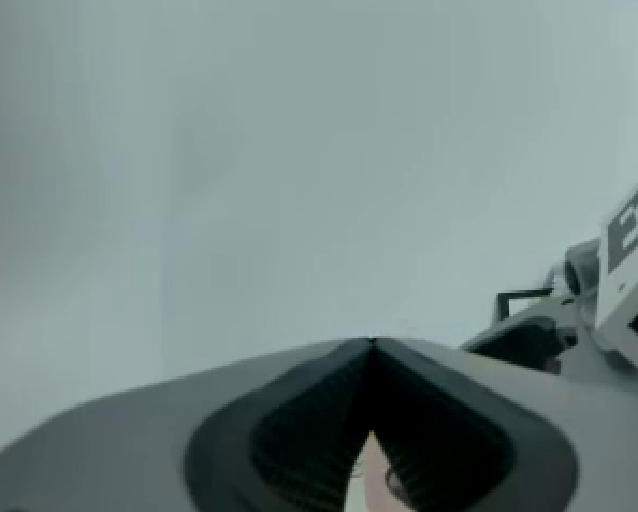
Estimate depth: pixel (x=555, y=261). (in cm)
Estimated at 65.2 cm.

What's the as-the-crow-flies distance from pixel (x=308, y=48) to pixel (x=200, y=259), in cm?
41.1 cm

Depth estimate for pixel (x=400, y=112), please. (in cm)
Around 55.2 cm.

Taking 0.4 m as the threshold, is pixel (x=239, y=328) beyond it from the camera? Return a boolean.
true

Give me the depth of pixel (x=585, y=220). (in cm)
It's about 66.1 cm away.

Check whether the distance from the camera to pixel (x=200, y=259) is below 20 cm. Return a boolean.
false

